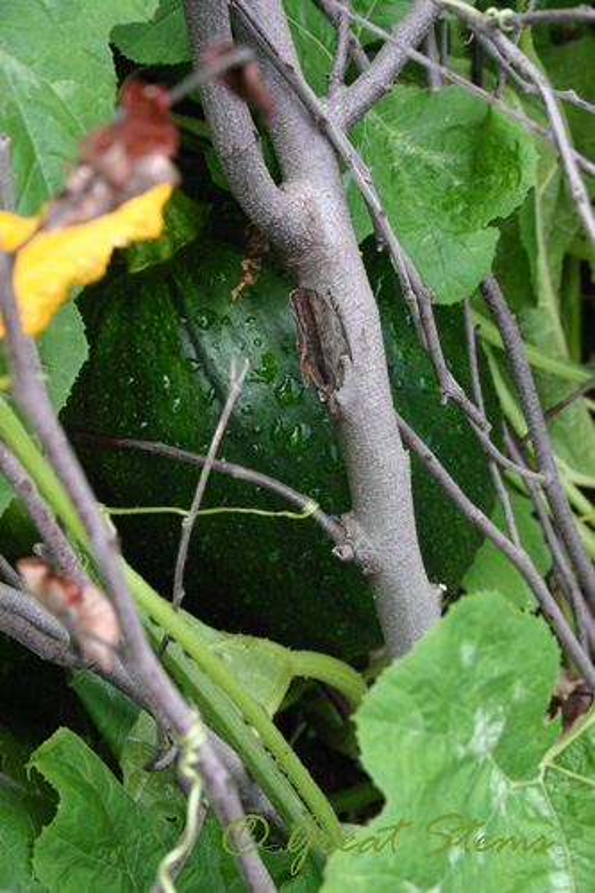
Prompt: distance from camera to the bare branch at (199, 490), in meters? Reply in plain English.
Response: The camera is separated from the bare branch at (199, 490) by 0.748 m.

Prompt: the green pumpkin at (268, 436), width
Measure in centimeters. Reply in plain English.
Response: The breadth of the green pumpkin at (268, 436) is about 27.2 cm.

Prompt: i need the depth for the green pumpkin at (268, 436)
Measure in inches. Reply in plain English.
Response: The green pumpkin at (268, 436) has a depth from the camera of 40.2 in.

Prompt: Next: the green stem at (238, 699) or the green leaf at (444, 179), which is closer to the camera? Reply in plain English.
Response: The green stem at (238, 699) and the green leaf at (444, 179) differ in depth, and the closer of them is the green stem.

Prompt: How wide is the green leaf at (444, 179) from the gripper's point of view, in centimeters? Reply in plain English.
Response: The real width of the green leaf at (444, 179) is roughly 14.2 cm.

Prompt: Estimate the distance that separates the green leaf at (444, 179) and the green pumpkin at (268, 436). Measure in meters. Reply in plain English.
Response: The green leaf at (444, 179) and the green pumpkin at (268, 436) are 0.215 m apart.

